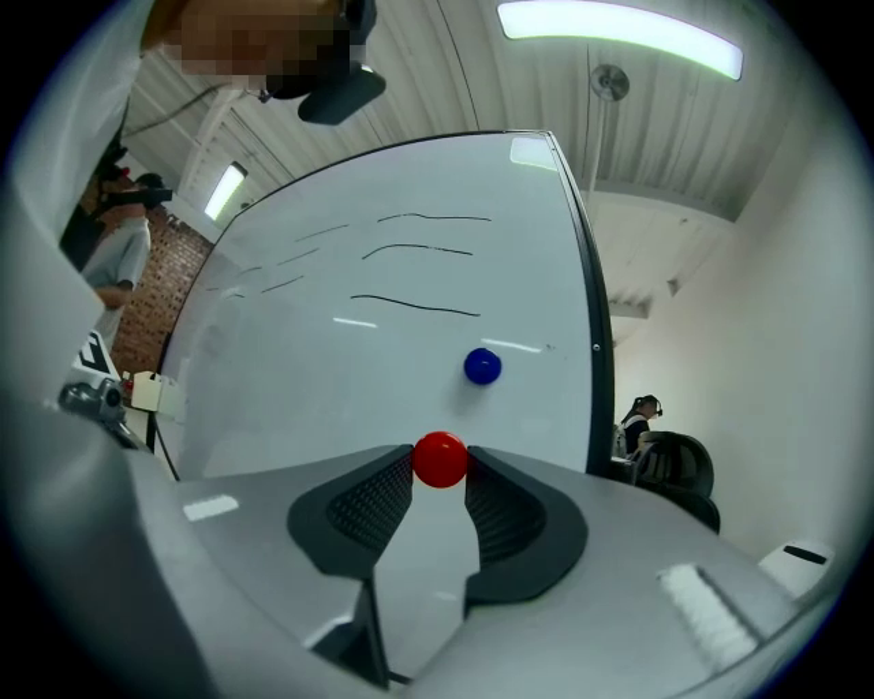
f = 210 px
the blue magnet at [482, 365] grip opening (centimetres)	2.8
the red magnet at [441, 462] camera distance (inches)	3.8
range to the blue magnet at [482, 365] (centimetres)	15.4
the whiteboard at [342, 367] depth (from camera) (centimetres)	18.4
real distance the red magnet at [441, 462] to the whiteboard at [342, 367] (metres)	0.133
